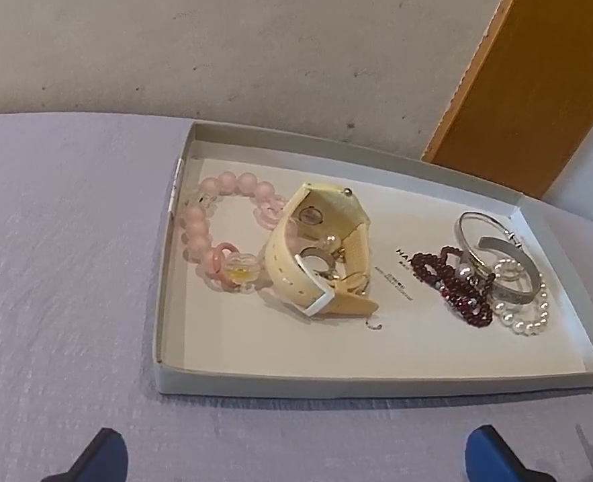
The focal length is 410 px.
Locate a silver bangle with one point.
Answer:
[485, 234]

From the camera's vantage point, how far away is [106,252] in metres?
0.213

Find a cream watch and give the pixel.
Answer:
(321, 247)

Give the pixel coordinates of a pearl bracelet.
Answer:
(529,318)

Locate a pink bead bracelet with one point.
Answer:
[200,230]

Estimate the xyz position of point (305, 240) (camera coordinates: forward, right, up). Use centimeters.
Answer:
(25.3, 0.5, 0.0)

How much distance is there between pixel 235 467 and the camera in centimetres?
14.9

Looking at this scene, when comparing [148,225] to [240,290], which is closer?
[240,290]

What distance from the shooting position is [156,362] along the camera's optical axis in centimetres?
14.7

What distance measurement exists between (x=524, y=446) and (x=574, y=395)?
0.248 feet

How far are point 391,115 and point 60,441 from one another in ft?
1.190

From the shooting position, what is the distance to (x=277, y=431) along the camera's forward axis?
0.165m

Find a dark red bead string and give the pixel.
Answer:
(462,288)

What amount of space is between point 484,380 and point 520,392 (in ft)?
0.181

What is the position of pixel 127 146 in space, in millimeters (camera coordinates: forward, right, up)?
(289, -125, 75)

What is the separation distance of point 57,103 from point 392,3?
0.989 ft

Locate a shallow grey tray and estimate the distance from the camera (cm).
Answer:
(368, 382), 16.9 cm

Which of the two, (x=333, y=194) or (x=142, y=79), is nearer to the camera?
(x=333, y=194)

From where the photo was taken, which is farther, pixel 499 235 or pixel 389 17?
pixel 499 235

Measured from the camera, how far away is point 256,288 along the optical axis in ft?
0.715

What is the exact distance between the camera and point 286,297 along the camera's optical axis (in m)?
0.217

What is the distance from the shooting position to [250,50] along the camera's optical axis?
0.320 meters

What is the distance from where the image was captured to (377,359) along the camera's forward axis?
205 millimetres
